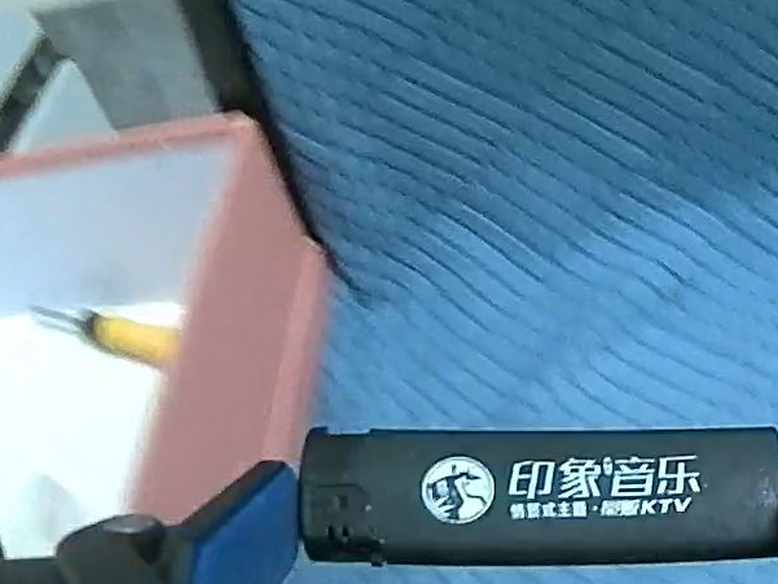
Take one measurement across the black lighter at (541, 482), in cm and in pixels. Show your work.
True size: about 2.0 cm
Opposite edges: (541, 431), (542, 565)
Apparent size = sqrt((542 - 541)^2 + (565 - 431)^2) = 134 px
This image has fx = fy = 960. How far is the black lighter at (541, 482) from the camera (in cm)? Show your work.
Distance from the camera = focal length * true size / apparent size = 960 * 2.0 / 134 = 14.3 cm
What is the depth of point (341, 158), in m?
0.440
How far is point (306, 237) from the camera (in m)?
0.473
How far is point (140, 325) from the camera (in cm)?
45.8
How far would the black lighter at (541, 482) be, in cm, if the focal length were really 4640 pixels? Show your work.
Distance from the camera = focal length * true size / apparent size = 4640 * 2.0 / 134 = 69.3 cm
